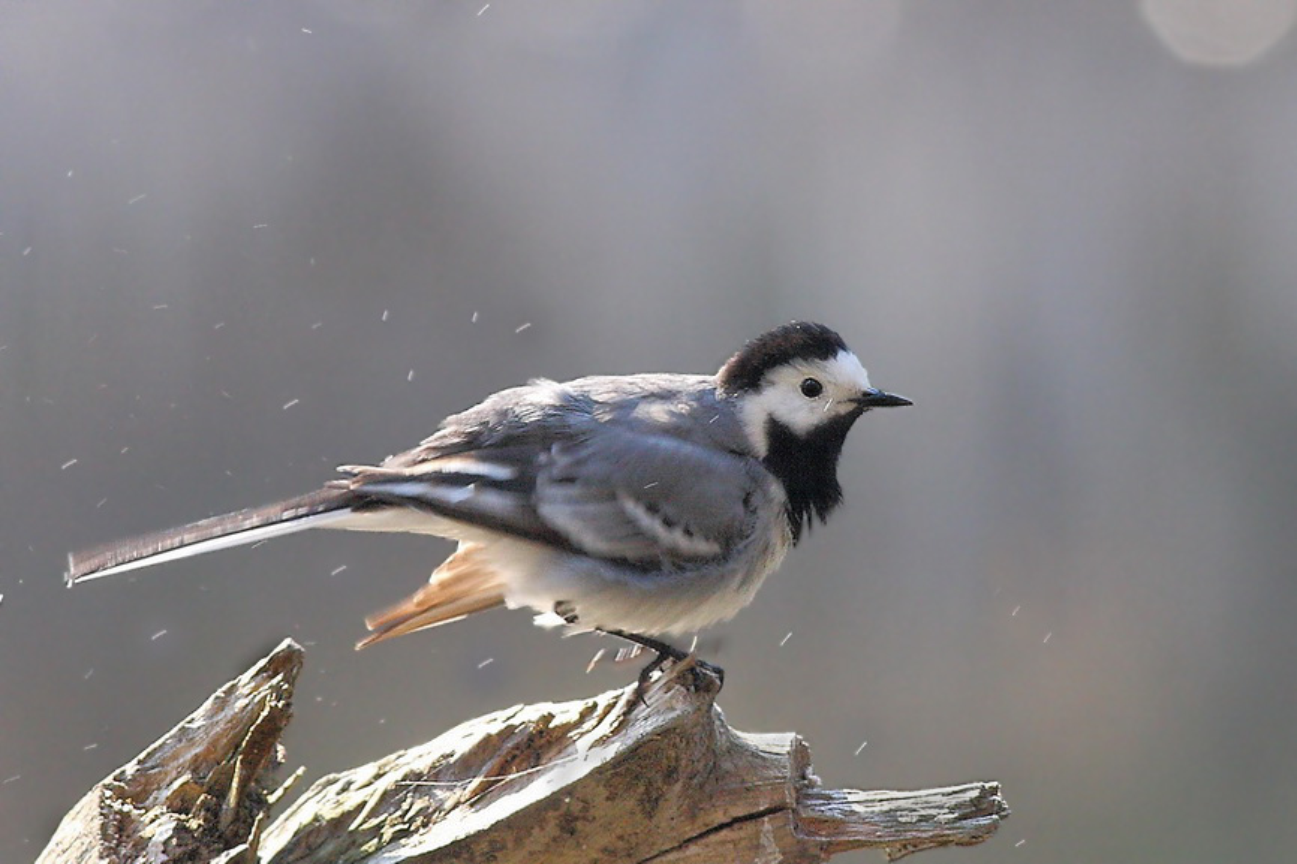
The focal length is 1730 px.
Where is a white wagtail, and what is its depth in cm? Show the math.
Pixel: (589, 496)
Edges: (68, 580), (906, 400)
Apparent size = sqrt((906 - 68)**2 + (580 - 400)**2) = 857 px
Physical size ~ 17.5 cm
Distance from the camera = focal length * physical size / apparent size = 1730 * 17.5 / 857 = 35.3 cm
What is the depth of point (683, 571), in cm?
35.1
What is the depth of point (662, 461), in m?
0.354
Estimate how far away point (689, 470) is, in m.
0.356
